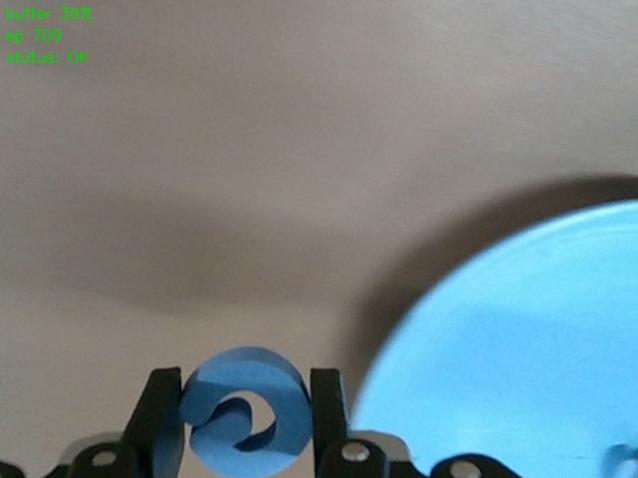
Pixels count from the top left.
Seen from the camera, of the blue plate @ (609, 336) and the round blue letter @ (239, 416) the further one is the blue plate.
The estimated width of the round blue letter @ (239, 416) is 1.1 inches.
